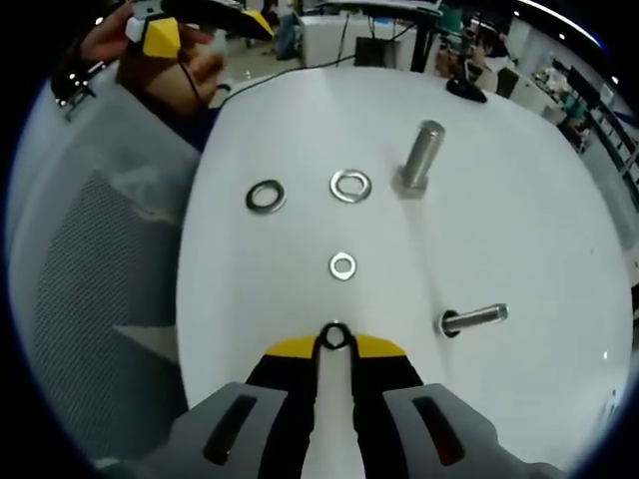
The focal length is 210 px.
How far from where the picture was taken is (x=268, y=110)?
0.796 ft

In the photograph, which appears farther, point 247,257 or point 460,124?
point 460,124

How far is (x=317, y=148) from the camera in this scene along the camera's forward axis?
20.0cm

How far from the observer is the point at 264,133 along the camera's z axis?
0.712 ft

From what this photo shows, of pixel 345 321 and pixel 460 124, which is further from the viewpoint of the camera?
pixel 460 124

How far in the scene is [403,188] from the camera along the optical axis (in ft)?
0.555

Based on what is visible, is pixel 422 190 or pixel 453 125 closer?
pixel 422 190

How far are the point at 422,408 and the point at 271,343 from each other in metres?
0.102

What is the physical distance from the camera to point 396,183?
0.177m

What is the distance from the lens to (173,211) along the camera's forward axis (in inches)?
7.54

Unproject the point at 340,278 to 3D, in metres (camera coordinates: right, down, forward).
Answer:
(0.010, 0.024, 0.142)

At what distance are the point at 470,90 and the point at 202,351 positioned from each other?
22.14 inches

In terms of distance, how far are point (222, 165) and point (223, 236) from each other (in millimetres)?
91

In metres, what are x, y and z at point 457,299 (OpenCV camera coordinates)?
(0.097, 0.042, 0.131)

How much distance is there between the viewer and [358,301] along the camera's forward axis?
0.135 meters

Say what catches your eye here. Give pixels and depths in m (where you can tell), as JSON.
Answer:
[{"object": "small silver washer", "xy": [336, 327], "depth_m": 0.127}, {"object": "white table", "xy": [559, 200]}, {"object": "small upright silver bolt", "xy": [474, 319], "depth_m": 0.091}]

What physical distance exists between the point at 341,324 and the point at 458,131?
0.947 feet

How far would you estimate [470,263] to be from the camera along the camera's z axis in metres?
0.142
